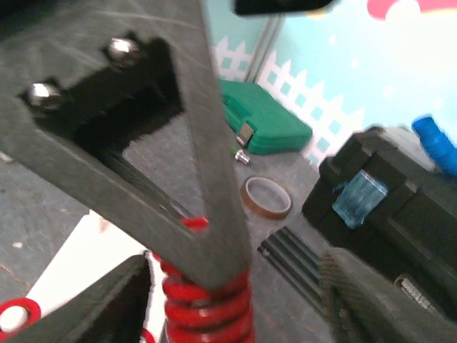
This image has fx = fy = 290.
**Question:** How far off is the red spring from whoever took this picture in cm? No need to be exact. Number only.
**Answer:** 8

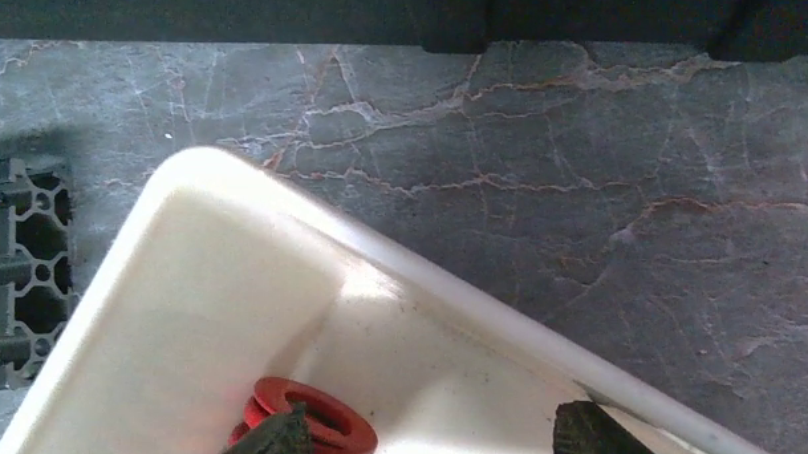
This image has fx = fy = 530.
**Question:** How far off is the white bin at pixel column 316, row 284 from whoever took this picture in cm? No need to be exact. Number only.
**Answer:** 13

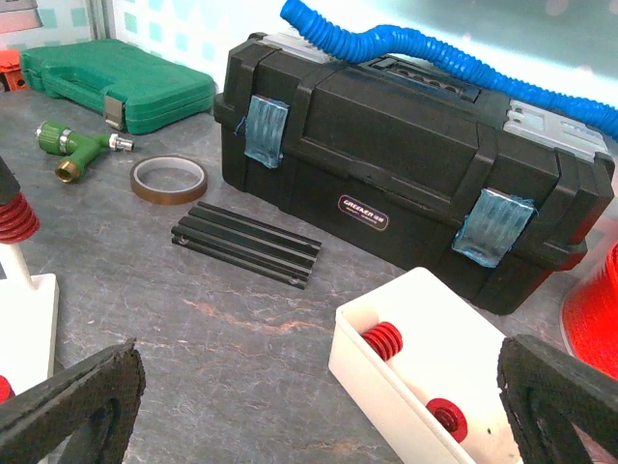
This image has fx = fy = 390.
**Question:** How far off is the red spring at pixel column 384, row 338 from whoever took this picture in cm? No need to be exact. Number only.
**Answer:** 32

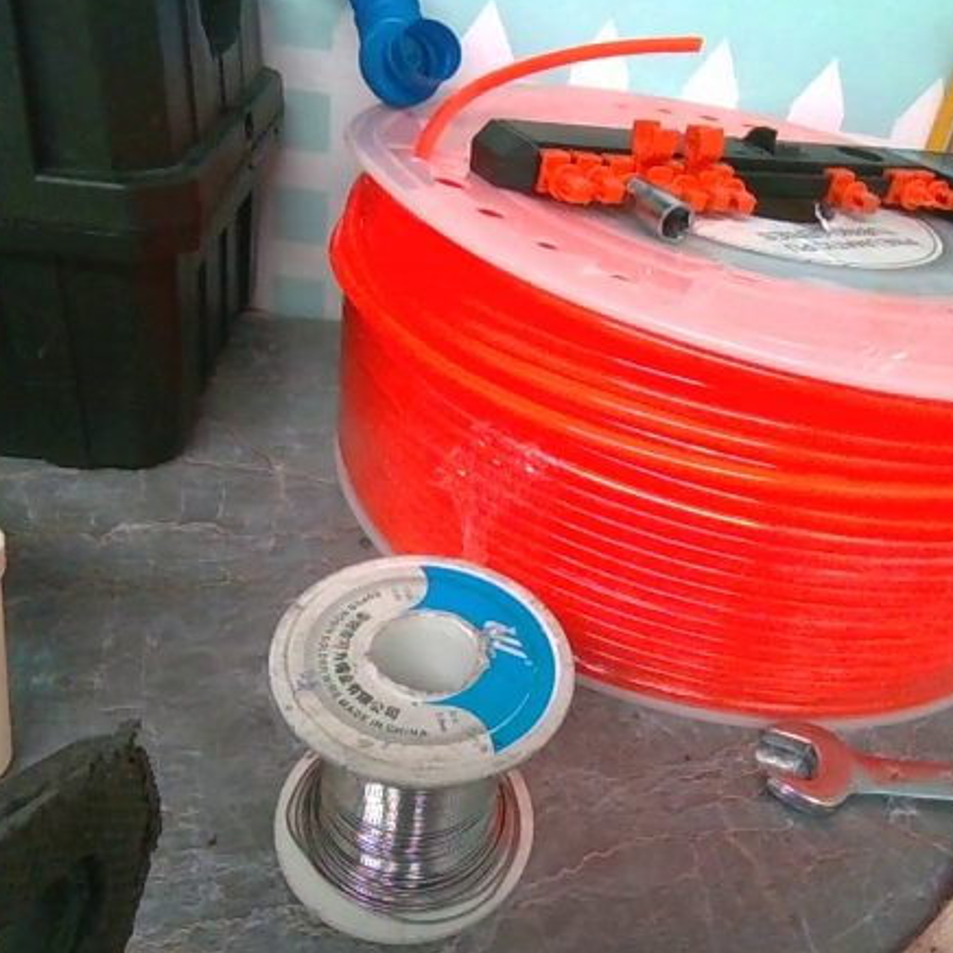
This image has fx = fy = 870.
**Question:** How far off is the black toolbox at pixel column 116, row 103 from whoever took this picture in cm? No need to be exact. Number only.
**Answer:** 25

